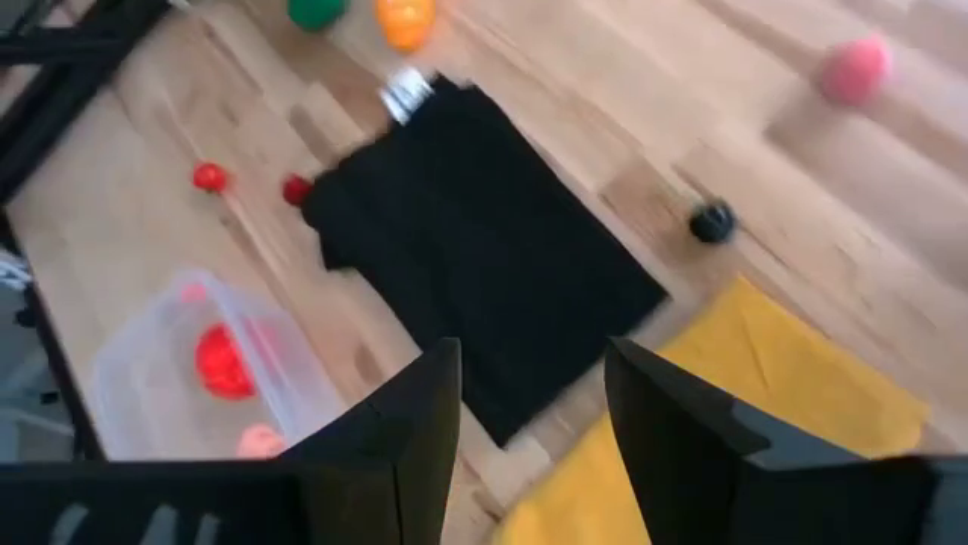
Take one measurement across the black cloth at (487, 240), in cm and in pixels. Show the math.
Real span: about 14.0 cm
Edge pixels: (401, 319), (556, 179)
Apparent span = sqrt((556 - 401)^2 + (319 - 179)^2) = 209 px
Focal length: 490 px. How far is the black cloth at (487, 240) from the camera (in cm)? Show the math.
Depth = focal length * real span / apparent span = 490 * 14.0 / 209 = 32.8 cm
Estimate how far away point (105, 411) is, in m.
0.320
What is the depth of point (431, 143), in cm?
35.7
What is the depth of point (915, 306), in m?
0.253
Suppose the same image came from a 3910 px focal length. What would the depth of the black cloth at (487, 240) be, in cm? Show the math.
Depth = focal length * real span / apparent span = 3910 * 14.0 / 209 = 261.9 cm
